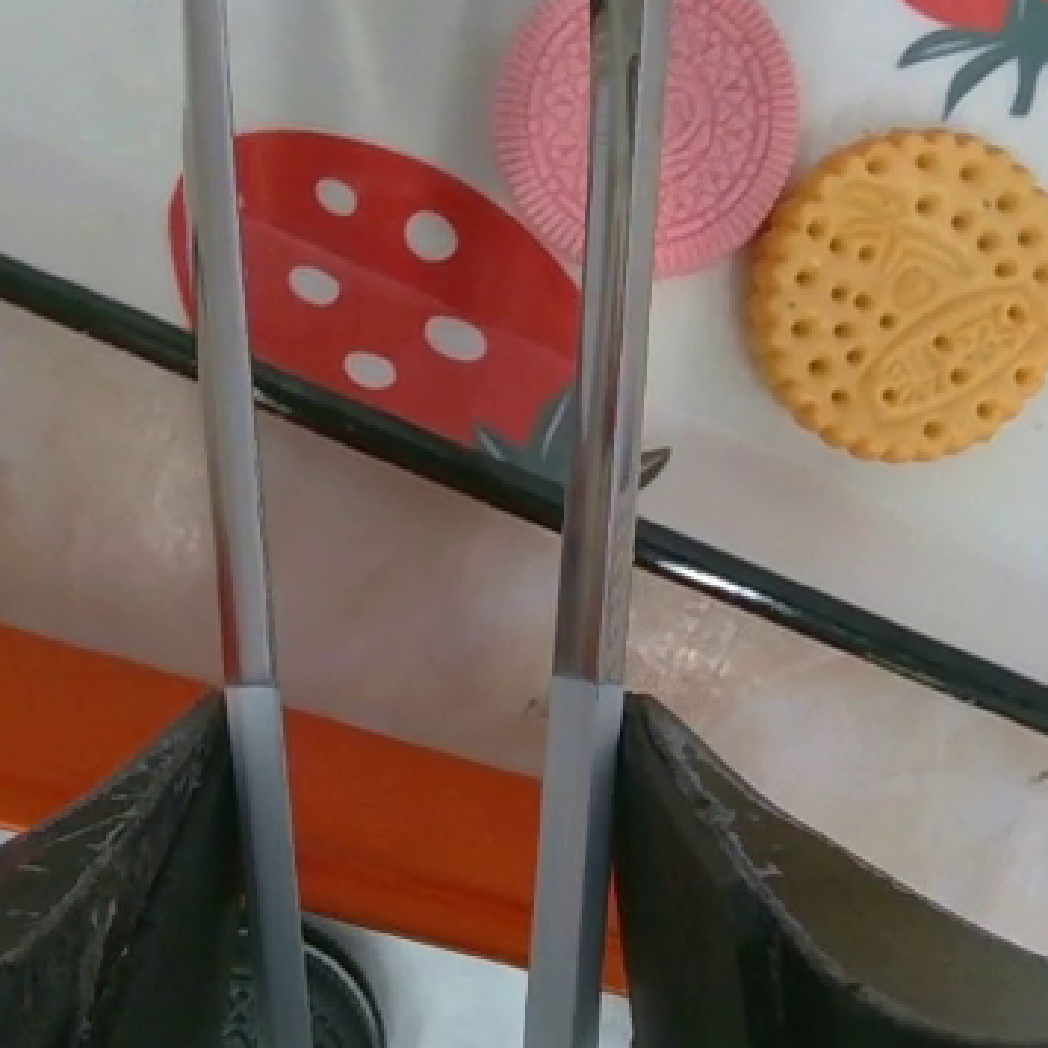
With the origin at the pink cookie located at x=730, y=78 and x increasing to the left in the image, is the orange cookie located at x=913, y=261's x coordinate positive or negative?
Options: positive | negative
negative
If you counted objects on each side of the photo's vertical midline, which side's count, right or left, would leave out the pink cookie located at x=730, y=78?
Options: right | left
left
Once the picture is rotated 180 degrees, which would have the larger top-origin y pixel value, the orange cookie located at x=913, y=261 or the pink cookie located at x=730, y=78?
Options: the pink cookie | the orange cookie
the pink cookie
